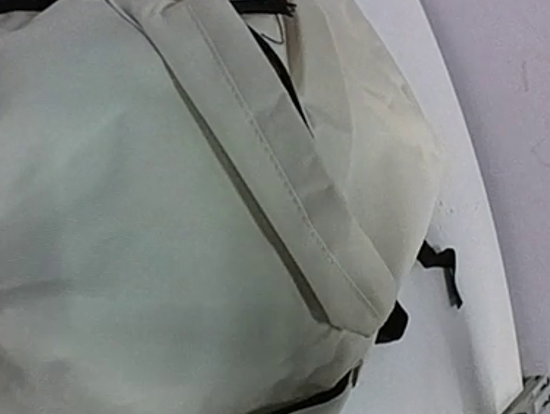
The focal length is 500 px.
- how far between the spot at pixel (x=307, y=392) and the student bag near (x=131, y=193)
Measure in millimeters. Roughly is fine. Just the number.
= 154
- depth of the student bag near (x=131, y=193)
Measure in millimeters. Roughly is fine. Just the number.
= 210
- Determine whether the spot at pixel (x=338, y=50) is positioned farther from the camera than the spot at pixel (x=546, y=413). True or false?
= false
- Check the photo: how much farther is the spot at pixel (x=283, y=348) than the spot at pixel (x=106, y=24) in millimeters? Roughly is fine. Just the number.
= 34
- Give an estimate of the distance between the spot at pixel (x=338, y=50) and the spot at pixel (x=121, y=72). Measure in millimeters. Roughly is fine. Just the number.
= 134
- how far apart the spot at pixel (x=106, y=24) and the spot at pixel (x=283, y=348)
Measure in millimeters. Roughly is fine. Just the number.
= 186
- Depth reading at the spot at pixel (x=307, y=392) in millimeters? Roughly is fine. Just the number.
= 275
